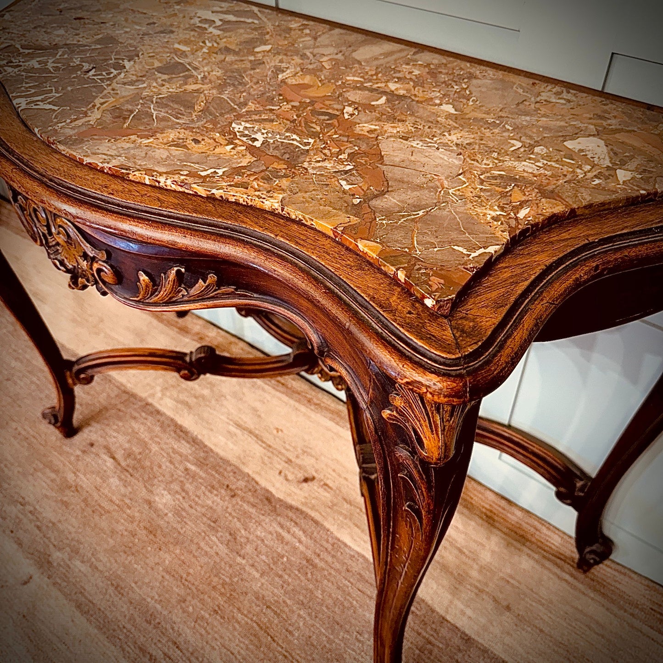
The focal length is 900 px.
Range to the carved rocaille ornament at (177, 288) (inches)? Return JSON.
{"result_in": 40.2}
